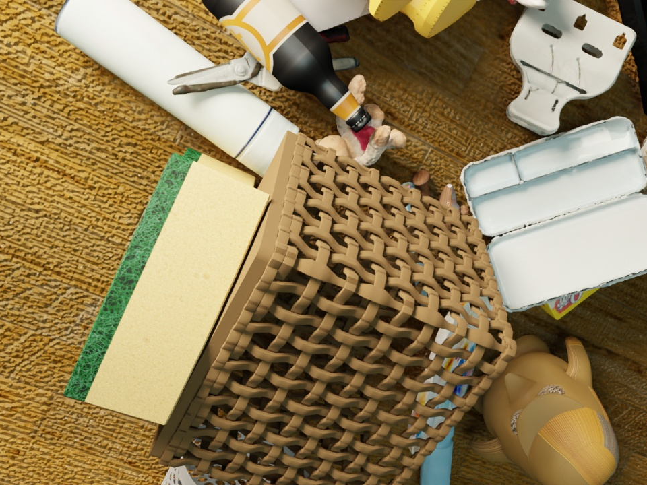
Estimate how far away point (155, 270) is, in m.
0.521
